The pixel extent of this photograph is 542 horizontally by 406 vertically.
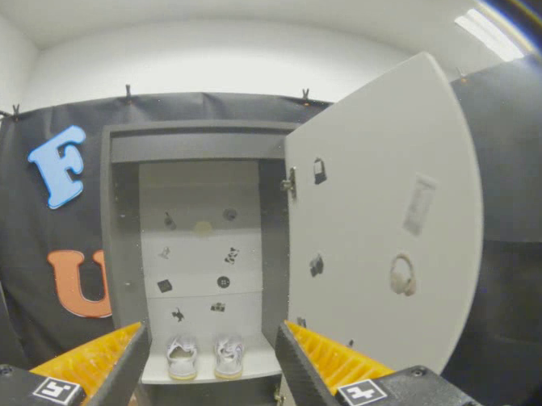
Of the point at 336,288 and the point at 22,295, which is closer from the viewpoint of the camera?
the point at 336,288

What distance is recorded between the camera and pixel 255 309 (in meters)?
0.72

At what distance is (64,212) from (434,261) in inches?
41.00

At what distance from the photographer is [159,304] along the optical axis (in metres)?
0.64

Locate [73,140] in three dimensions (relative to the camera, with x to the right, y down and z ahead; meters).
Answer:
(-0.724, -0.308, 0.777)

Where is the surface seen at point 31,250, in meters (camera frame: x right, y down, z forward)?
(-0.882, 0.181, 0.672)

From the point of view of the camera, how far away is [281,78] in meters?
1.16

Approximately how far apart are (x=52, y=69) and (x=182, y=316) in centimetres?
149.0

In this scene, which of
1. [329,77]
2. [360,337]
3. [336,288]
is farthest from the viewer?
[329,77]

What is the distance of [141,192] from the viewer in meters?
0.66

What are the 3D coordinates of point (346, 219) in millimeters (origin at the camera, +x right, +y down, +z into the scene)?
(103, 24, 347)

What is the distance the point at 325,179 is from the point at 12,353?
1.30 m

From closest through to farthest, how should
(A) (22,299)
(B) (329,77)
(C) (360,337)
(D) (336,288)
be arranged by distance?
(C) (360,337), (D) (336,288), (A) (22,299), (B) (329,77)

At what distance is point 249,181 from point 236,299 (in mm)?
394

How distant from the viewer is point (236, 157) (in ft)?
1.59

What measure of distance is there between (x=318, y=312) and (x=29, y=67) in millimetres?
1784

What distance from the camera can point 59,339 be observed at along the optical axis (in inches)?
25.48

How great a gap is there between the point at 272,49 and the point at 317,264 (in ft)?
4.29

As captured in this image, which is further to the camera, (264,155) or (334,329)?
(264,155)

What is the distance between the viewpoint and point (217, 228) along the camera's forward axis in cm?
71.4

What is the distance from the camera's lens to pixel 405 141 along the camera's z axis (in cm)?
24.7

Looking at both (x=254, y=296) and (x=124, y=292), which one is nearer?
(x=124, y=292)

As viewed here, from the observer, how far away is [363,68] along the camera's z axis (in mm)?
1363
